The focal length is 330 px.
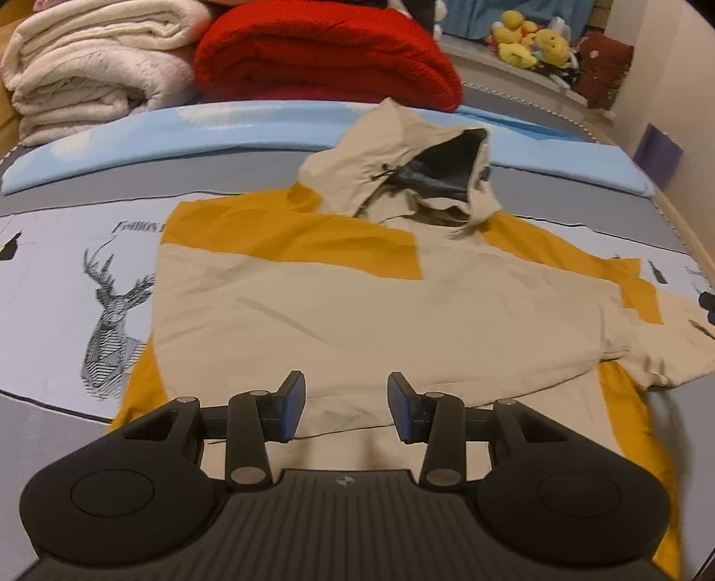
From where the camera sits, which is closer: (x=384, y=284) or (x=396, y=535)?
(x=396, y=535)

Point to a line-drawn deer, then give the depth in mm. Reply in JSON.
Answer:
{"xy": [112, 322], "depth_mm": 292}

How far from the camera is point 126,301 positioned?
31.0 cm

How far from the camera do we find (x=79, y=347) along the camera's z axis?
10.50 inches

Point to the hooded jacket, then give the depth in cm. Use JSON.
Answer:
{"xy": [357, 313], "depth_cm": 32.2}

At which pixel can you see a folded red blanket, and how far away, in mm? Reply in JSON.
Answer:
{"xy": [326, 49], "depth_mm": 501}

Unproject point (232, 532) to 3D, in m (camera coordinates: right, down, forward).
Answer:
(-0.019, 0.039, 0.043)

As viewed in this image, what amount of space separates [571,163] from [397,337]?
76.1 centimetres

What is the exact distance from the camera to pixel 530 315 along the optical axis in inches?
13.64

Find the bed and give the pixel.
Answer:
(40, 447)

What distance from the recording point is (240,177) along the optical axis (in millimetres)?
470

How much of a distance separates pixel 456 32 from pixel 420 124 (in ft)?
4.73

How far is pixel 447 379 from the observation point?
0.29 m

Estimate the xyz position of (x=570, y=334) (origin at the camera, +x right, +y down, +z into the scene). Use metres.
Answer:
(0.265, 0.043, 0.329)

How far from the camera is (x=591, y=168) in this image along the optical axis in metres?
0.68

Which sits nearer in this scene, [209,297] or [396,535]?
[396,535]

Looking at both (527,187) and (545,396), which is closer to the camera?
(545,396)

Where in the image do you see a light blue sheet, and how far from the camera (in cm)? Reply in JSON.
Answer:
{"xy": [134, 139], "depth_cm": 47.5}

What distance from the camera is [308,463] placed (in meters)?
0.23

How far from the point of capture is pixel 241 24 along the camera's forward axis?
440 mm

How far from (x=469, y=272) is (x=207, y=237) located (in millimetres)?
298

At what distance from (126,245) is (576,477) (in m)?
0.47
